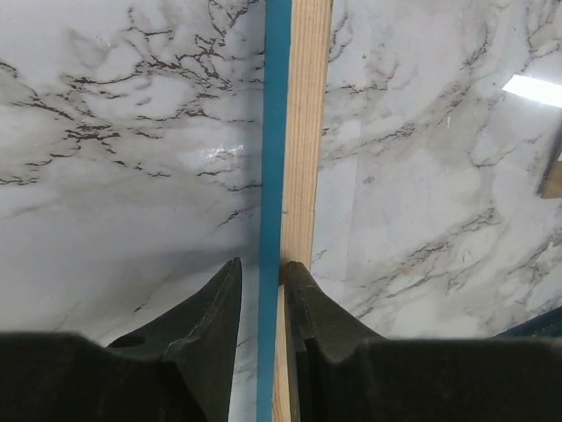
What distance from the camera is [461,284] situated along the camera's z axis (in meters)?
0.246

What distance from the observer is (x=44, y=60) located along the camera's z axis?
0.358 feet

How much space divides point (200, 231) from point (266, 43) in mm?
73

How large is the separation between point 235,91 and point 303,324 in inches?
3.46

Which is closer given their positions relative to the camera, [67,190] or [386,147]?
[67,190]

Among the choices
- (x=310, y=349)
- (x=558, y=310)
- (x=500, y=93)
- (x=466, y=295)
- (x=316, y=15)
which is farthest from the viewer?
(x=558, y=310)

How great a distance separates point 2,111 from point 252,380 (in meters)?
0.159

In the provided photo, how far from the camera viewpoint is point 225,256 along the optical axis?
0.524 feet

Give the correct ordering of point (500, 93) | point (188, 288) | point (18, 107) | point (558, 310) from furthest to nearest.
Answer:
point (558, 310) → point (500, 93) → point (188, 288) → point (18, 107)

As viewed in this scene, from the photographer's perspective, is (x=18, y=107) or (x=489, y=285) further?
(x=489, y=285)

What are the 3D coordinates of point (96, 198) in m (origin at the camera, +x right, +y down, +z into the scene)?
(-0.063, -0.004, 0.129)

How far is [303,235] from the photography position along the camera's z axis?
16.0cm

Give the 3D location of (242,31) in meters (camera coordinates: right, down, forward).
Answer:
(-0.013, -0.060, 0.130)

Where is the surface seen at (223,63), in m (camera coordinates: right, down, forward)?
(-0.019, -0.050, 0.131)

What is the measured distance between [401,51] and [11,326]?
18.3 cm

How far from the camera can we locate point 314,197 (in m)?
0.156

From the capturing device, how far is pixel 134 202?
0.443 feet

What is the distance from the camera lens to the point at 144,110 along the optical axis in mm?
126

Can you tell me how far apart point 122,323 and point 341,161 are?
11.3cm

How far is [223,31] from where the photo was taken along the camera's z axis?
12.7 centimetres

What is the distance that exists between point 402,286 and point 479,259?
6.4cm

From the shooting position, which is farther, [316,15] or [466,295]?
[466,295]

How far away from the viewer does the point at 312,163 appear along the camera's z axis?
0.490 feet
